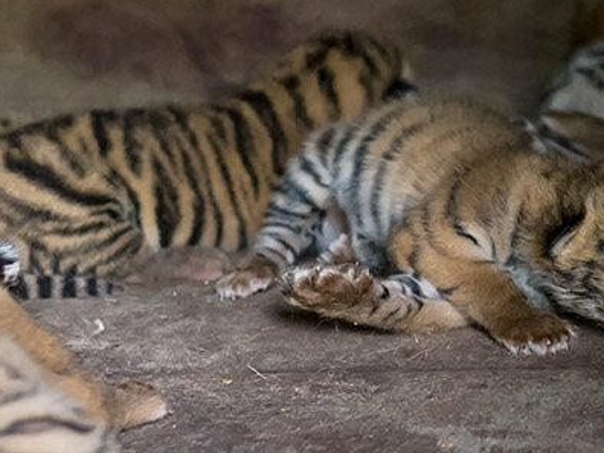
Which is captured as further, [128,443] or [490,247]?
[490,247]

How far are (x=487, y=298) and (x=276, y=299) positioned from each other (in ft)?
2.68

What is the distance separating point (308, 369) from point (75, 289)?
1.04 meters

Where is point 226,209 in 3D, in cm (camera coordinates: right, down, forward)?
(-33, -7, 417)

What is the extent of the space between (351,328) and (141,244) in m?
1.02

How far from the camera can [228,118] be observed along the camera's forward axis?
14.0ft

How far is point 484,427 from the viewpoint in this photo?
8.89 ft

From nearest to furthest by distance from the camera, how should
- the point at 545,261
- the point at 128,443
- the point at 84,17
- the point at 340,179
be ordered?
the point at 128,443 → the point at 545,261 → the point at 340,179 → the point at 84,17

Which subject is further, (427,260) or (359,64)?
(359,64)

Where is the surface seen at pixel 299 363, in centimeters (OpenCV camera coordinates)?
(-1, 45, 310)

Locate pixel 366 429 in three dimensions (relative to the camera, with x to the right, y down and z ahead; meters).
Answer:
(0.18, 0.58, 2.71)

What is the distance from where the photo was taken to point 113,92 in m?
5.14

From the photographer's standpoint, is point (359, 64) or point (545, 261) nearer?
point (545, 261)

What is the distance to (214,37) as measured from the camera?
515 centimetres

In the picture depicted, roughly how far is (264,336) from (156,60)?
7.61 feet

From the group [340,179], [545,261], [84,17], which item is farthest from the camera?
[84,17]

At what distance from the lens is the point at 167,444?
2615 millimetres

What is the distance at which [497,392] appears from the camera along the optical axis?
9.52ft

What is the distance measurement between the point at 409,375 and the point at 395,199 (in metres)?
0.96

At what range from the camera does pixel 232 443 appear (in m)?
2.63

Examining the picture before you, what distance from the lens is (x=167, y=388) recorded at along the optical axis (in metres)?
2.92

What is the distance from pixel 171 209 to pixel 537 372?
171 centimetres

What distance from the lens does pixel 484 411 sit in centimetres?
280
